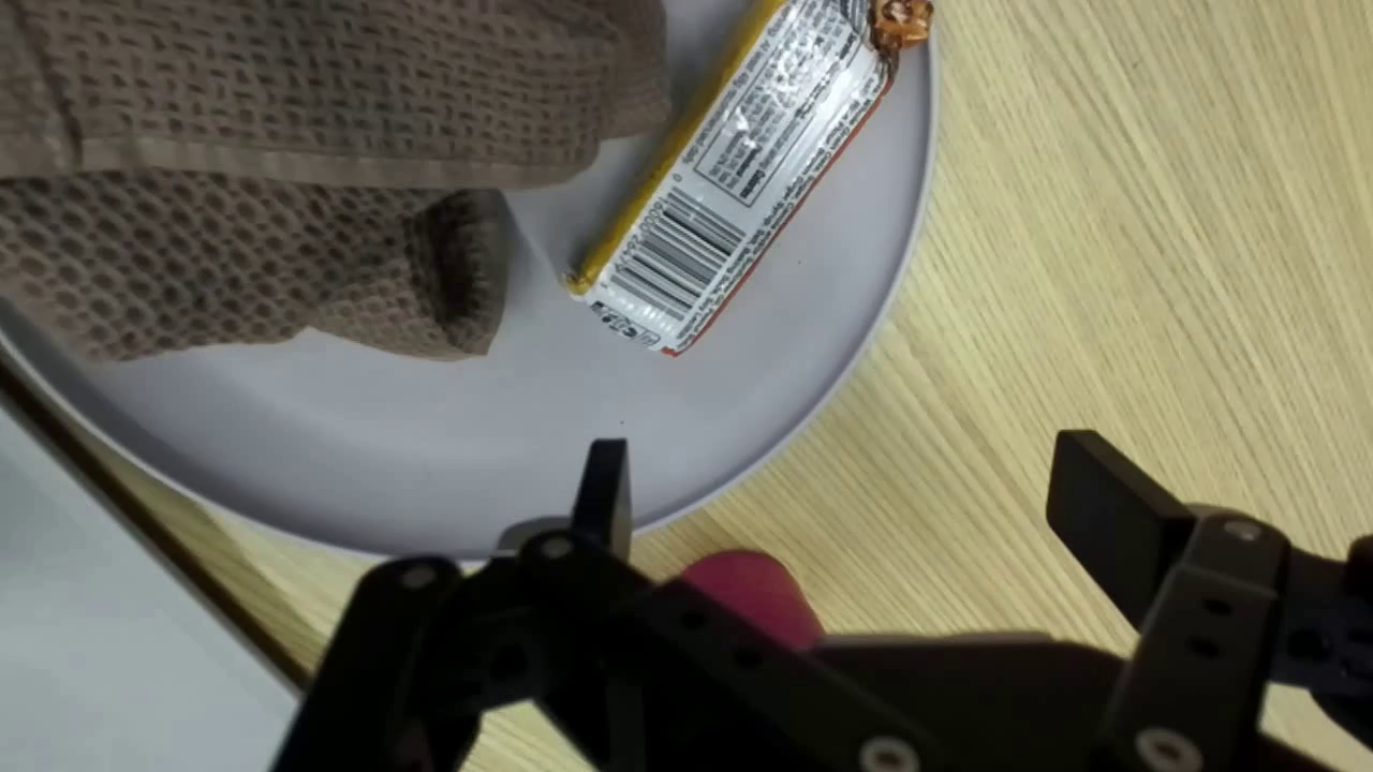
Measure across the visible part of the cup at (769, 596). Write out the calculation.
Real span ≈ 5.2 cm
Edges: (704, 557), (821, 627)
Span in pixels = √((821 - 704)² + (627 - 557)²) = 136 px
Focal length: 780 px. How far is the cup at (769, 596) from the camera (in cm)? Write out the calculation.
Distance = focal length · real span / span in pixels = 780 · 5.2 / 136 = 29.8 cm
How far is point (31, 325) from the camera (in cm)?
21.6
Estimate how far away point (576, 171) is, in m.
0.185
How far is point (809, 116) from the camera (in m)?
0.204
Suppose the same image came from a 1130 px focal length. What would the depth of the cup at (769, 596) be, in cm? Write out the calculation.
Distance = focal length · real span / span in pixels = 1130 · 5.2 / 136 = 43.2 cm
